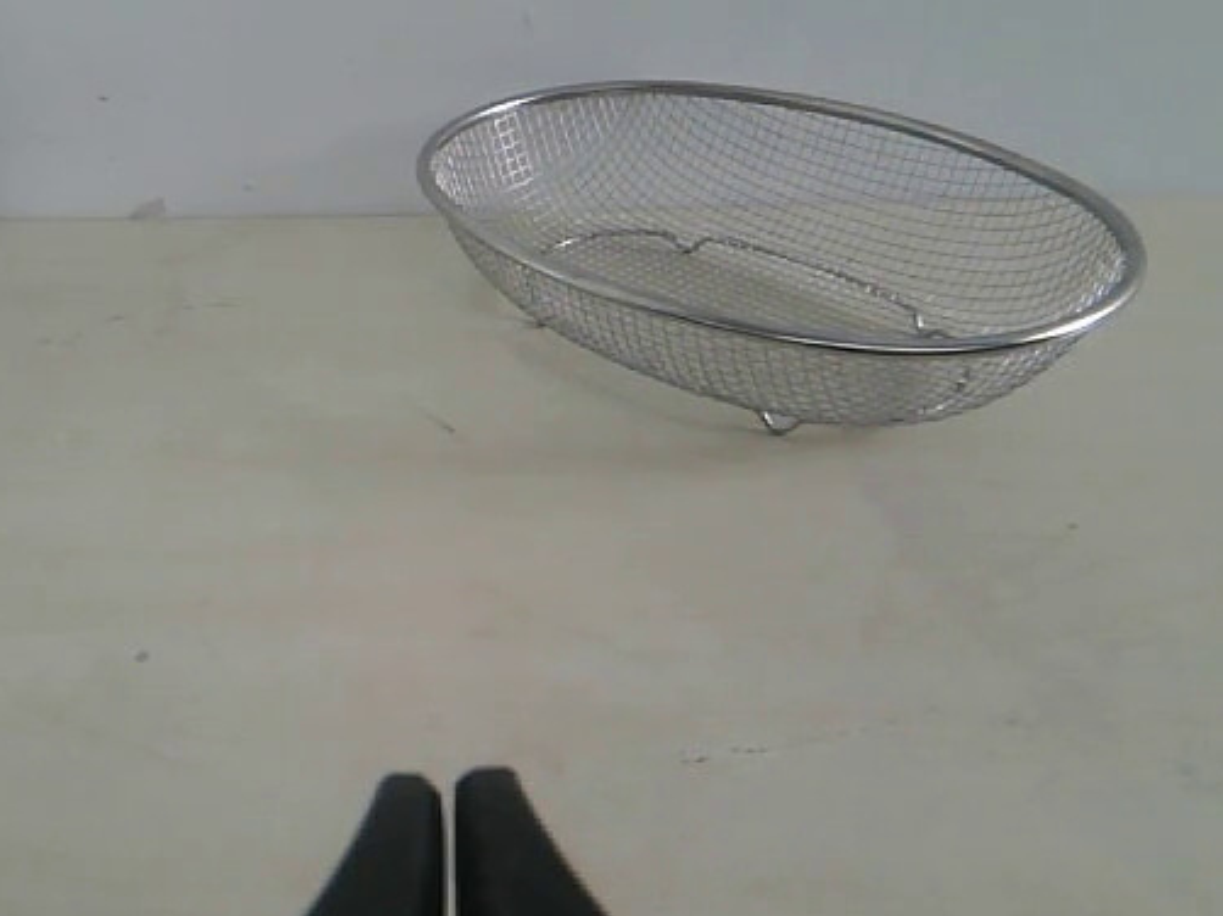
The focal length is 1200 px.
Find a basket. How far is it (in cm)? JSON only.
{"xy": [793, 257], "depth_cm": 61.7}
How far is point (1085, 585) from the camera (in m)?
0.405
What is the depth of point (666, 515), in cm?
44.5
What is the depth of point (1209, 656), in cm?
37.7
